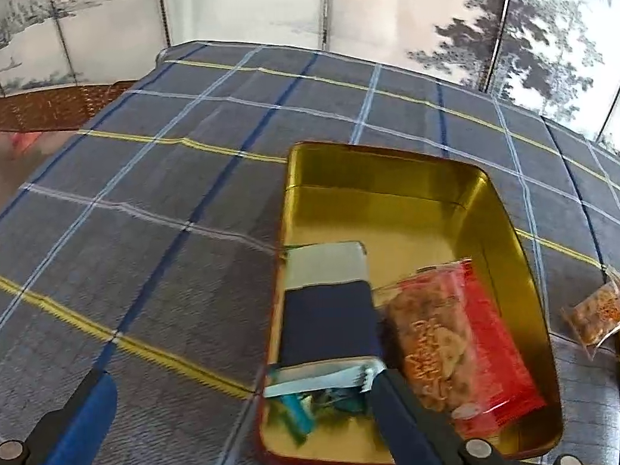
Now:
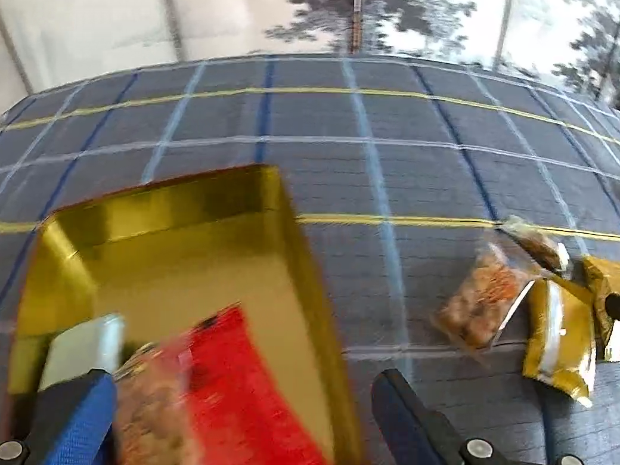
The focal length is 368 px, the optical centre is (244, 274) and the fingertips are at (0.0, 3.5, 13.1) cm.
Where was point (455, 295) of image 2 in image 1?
[582, 302]
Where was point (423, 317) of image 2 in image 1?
[557, 313]
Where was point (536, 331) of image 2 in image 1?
out of view
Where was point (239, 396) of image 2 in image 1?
[481, 324]
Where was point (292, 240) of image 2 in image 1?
[492, 231]
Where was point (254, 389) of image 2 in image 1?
[492, 322]
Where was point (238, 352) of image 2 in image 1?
[476, 294]
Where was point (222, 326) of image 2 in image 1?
[463, 273]
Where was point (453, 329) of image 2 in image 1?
[576, 325]
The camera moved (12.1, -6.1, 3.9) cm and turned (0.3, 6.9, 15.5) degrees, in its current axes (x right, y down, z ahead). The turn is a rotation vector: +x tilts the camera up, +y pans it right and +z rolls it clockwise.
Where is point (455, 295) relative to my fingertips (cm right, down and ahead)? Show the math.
Same point in image 1: (582, 302)
Lens distortion: too large to triangulate
Estimated depth ~ 20.2 cm
Right of the camera ~ 13.1 cm
Down from the camera ~ 1.3 cm
Offset = (right, down, depth) - fingertips = (13.1, 1.3, 20.2) - (0.0, 3.5, 13.1) = (13.1, -2.2, 7.1) cm
Between the fingers? no
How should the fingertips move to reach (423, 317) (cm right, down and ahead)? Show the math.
Same point in image 1: (557, 313)
Lens distortion: too large to triangulate
Estimated depth ~ 21.5 cm
Right of the camera ~ 11.5 cm
Down from the camera ~ 2.8 cm
Offset = (right, down, depth) - fingertips = (11.5, 2.8, 21.5) - (0.0, 3.5, 13.1) = (11.5, -0.7, 8.4) cm
Between the fingers? no
